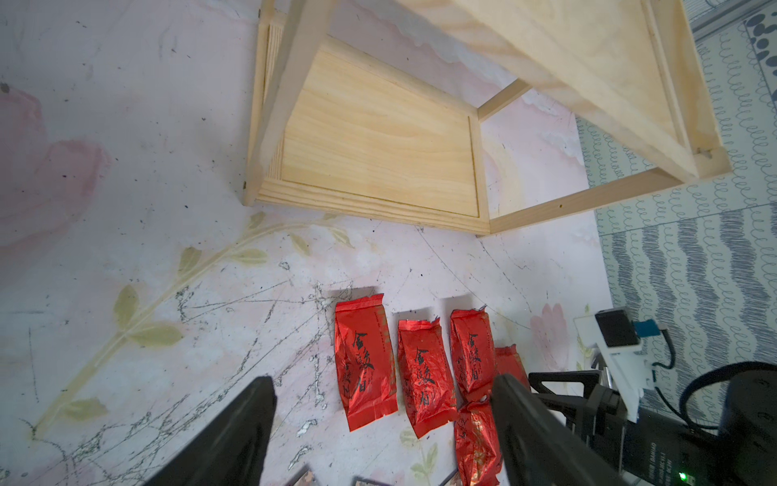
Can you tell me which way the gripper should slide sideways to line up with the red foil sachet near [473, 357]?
right
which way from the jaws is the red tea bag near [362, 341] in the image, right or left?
left
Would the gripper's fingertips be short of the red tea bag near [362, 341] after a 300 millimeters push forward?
no
